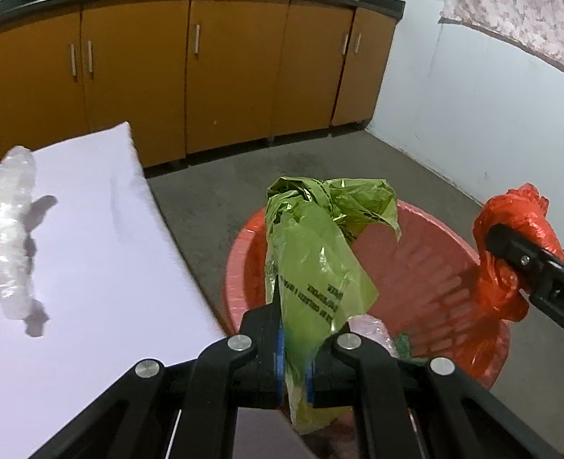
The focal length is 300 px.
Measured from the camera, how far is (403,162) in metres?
1.53

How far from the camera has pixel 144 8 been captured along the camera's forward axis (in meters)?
0.69

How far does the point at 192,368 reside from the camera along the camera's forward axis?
6.9cm

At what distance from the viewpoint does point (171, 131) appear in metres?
1.06

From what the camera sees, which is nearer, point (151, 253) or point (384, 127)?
point (151, 253)

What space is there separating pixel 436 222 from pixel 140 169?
1.173ft

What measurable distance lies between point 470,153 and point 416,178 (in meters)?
0.33

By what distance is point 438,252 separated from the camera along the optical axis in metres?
0.33

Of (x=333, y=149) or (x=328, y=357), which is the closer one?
(x=328, y=357)

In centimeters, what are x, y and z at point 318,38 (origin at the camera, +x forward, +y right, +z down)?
(113.2, 15.7, -85.0)

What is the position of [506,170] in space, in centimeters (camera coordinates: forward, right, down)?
(112.4, 108.4, -26.4)

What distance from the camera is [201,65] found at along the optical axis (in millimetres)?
952

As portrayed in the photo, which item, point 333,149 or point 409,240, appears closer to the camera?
point 409,240

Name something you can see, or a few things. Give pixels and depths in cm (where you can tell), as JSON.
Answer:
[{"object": "clear plastic wad", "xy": [8, 223]}, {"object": "red plastic basket", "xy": [423, 262], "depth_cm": 34.9}, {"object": "white table", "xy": [102, 262], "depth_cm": 22.4}, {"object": "crumpled green plastic bag", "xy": [321, 252], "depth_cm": 9.7}, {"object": "orange bag", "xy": [517, 223], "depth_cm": 13.1}]

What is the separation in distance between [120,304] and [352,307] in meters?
0.19

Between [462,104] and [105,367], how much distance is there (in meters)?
1.62

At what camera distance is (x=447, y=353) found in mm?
294

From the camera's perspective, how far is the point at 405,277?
371mm
